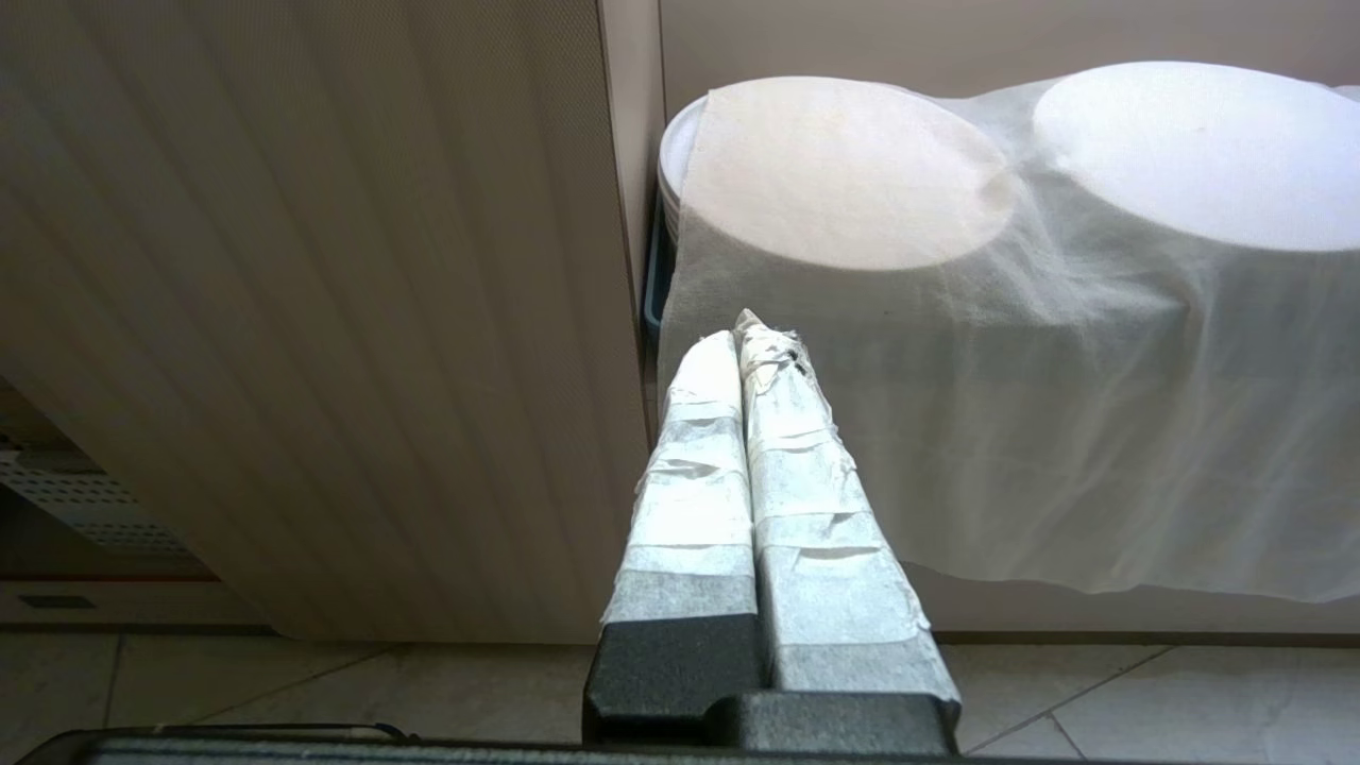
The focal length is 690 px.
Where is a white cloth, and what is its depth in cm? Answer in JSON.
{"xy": [1069, 306], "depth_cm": 39.2}
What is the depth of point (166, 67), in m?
0.288
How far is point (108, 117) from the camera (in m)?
0.305
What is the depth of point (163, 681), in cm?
70.9
